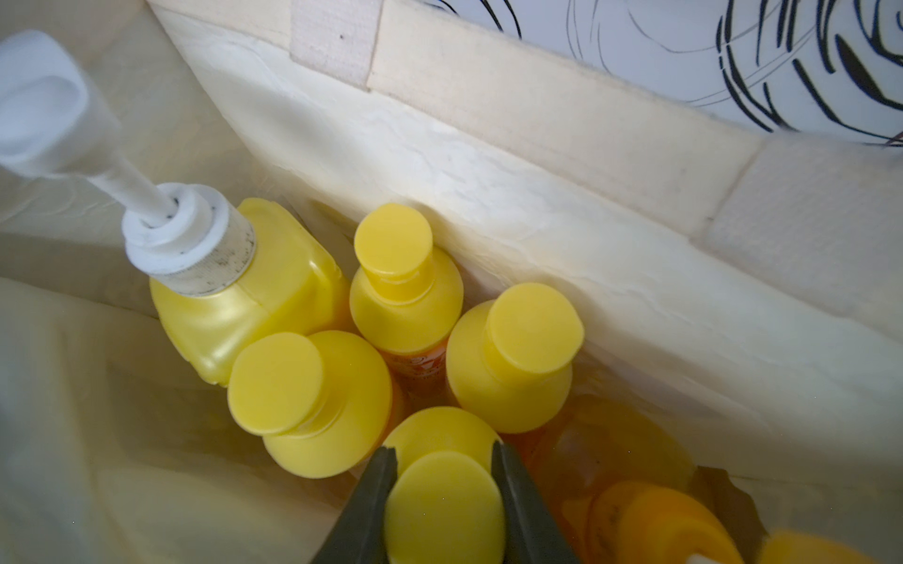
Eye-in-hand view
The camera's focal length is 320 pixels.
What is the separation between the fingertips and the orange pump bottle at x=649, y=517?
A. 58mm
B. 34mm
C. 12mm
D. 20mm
A. 58mm
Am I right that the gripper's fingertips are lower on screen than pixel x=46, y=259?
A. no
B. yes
B. yes
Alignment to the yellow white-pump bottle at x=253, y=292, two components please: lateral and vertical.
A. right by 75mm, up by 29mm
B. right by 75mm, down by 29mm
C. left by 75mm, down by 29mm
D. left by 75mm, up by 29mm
D. left by 75mm, up by 29mm
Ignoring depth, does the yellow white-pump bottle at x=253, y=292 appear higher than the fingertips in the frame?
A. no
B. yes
B. yes
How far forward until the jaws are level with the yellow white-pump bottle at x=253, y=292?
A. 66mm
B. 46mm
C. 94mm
B. 46mm
